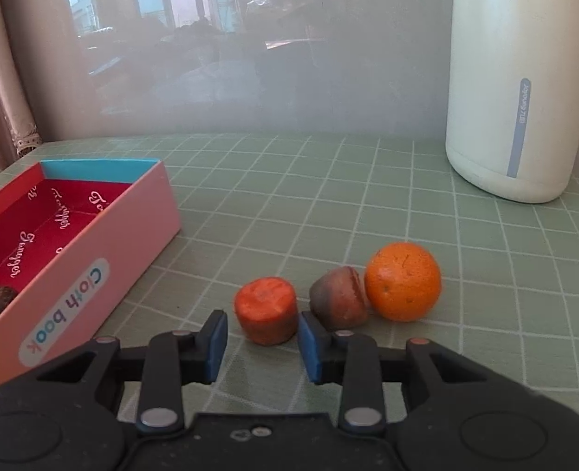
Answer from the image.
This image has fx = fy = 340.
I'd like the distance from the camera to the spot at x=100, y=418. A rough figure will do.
Close to 5 centimetres.

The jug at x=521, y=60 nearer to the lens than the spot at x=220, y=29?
yes

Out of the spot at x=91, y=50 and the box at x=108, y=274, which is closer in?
The box at x=108, y=274 sits closer.

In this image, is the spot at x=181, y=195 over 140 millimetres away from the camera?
yes

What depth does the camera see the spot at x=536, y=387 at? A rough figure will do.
Around 13 centimetres.

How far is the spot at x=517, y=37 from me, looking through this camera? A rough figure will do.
Maybe 17 centimetres.

